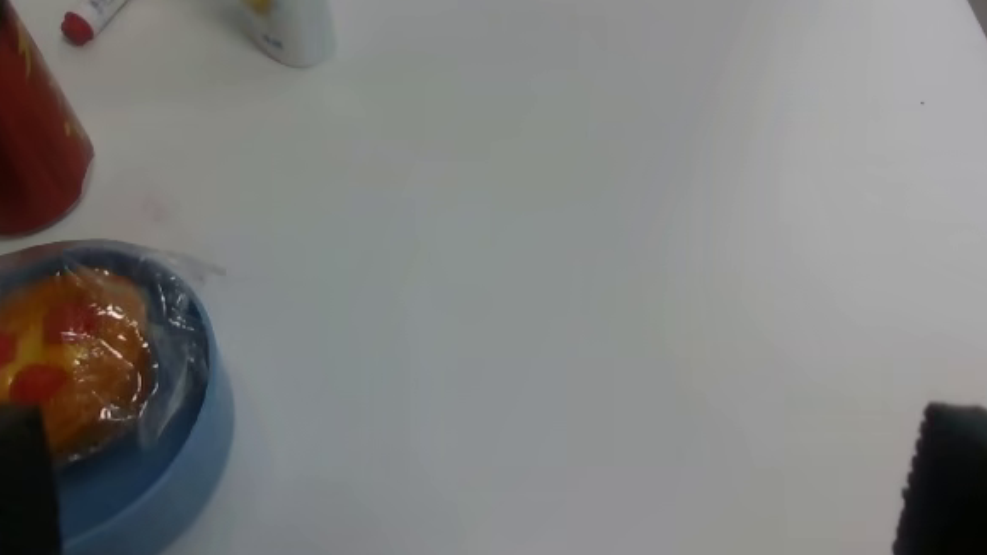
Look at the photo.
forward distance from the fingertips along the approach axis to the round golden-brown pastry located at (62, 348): 158 millimetres
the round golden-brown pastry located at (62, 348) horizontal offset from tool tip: 115 millimetres to the left
